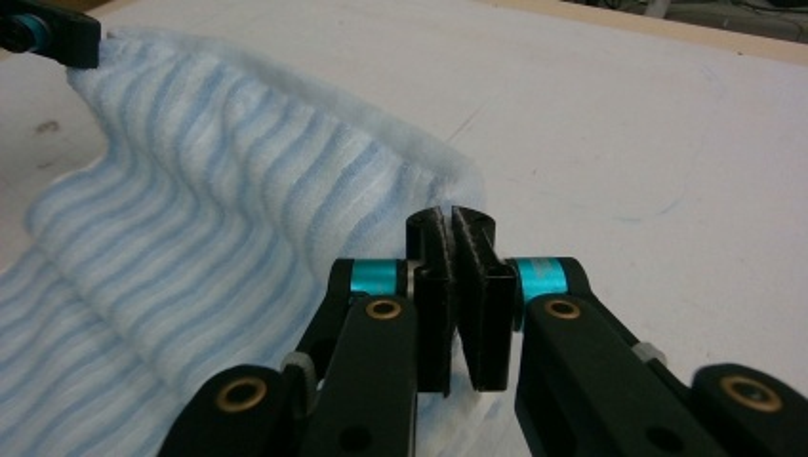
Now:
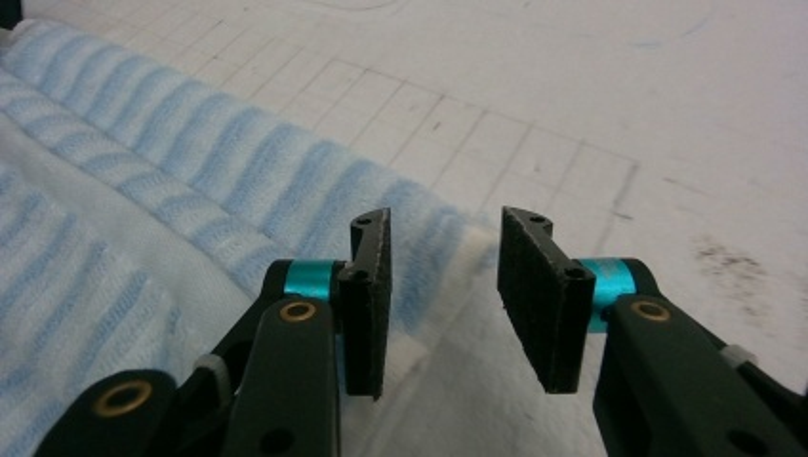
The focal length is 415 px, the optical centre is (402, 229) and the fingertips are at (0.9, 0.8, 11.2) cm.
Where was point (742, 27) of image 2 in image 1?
[705, 211]
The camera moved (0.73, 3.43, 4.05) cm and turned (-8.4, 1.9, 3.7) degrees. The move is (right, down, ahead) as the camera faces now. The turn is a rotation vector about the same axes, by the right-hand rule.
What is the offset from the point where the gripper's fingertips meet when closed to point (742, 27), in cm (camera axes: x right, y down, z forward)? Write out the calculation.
In image 1: (705, 211)
Lens distortion: small
Corrected for the turn = (705, 211) rotated by (8.4, -1.9, -3.7) degrees = (687, 131)
Disparity in y = 131 − 27 = 104 px
Pixels from centre = 131 − 229 = -98 px
Depth = (focal length × move down − pixels from centre × move ahead) ÷ disparity = (415 × 3.43 − (-98) × 4.05) ÷ 104 = (1423.45 − (-396.9)) ÷ 104 = 1820.35 ÷ 104 = 17.5 cm
Right of the camera ≈ 14.5 cm
Down from the camera ≈ -8.6 cm
Offset = (right, down, depth) − fingertips = (14.5, -8.6, 17.5) − (0.9, 0.8, 11.2) = (13.6, -9.4, 6.3) cm
Between the fingers? no
